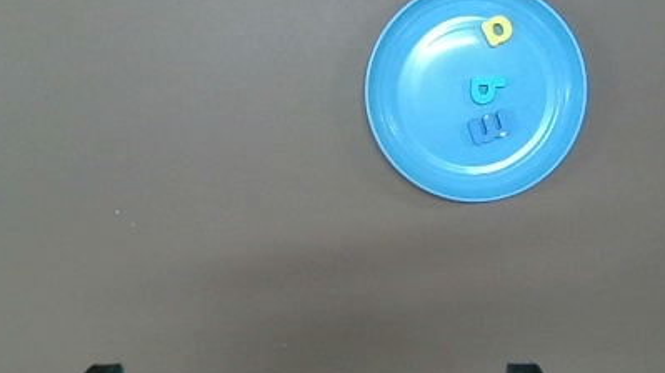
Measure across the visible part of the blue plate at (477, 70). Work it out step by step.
Real size ≈ 19.5 cm
Opposite edges: (365, 90), (585, 90)
Apparent size = 585 - 365 = 220 px
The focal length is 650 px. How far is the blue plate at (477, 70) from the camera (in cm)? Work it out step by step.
Depth = focal length × real size / apparent size = 650 × 19.5 / 220 = 57.6 cm
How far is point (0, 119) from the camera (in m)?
0.597
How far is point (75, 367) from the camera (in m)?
0.613
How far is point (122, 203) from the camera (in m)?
0.603
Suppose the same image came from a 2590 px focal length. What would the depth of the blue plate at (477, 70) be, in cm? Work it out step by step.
Depth = focal length × real size / apparent size = 2590 × 19.5 / 220 = 229.6 cm
